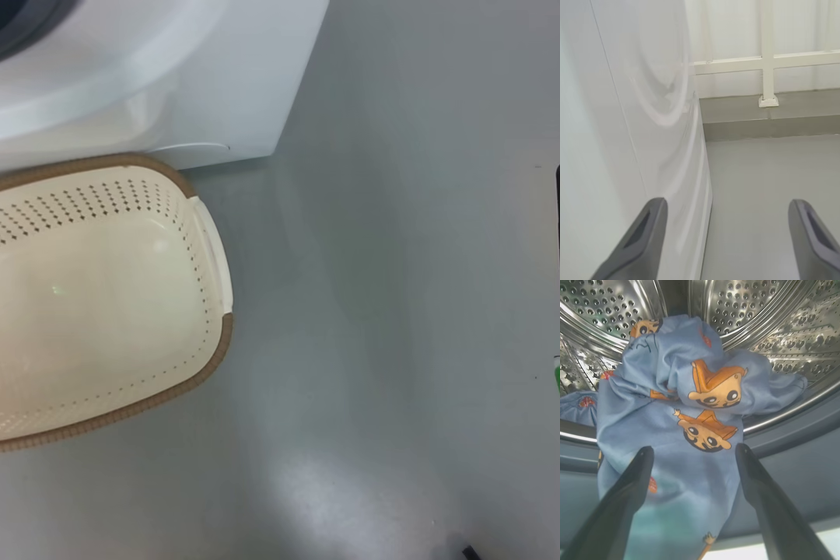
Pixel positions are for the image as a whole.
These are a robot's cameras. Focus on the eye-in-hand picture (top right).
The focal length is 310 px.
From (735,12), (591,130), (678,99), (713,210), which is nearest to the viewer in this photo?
(591,130)

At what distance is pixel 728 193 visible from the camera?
0.845 meters

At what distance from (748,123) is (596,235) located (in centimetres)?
85.5

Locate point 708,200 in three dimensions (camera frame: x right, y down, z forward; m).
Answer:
(0.019, 0.150, 0.756)

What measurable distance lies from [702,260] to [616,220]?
377mm

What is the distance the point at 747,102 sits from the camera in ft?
4.040

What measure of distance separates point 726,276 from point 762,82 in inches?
32.49

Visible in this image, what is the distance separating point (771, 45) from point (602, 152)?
0.970 m

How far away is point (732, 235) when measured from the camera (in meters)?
0.692

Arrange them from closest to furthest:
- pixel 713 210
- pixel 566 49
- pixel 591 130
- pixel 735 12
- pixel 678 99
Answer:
pixel 566 49, pixel 591 130, pixel 678 99, pixel 713 210, pixel 735 12

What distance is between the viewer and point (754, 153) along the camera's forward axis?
1.033 meters

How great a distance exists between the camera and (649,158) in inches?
14.07

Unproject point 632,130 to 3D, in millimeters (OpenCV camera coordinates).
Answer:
(-67, -9, 315)

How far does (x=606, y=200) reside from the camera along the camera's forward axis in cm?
27.9

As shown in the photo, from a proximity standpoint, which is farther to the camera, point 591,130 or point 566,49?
point 591,130

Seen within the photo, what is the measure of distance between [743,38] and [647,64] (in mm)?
837

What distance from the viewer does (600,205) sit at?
0.926 ft

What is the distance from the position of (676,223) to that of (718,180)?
472mm

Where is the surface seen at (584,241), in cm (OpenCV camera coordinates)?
(-11.7, 10.3, 30.7)

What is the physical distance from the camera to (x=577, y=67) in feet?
0.765

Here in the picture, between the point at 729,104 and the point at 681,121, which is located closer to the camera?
the point at 681,121

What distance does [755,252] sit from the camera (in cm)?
63.5

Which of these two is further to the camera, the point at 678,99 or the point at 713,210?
the point at 713,210
